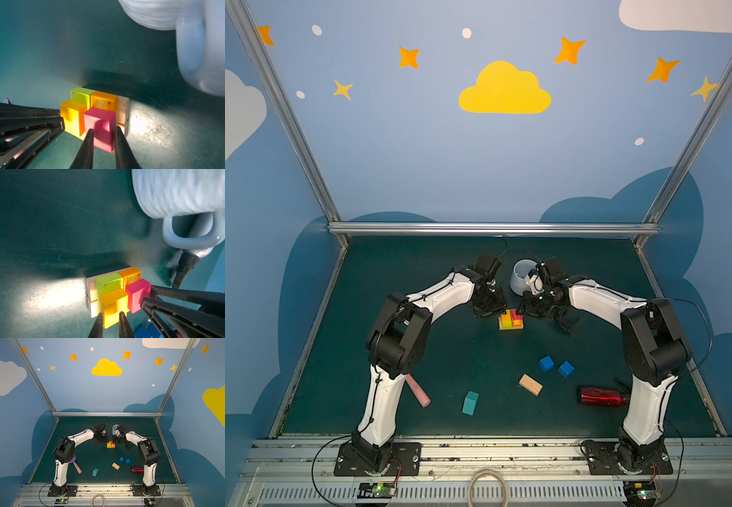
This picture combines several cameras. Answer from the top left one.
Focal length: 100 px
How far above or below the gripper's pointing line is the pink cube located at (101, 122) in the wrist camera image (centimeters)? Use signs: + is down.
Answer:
-1.4
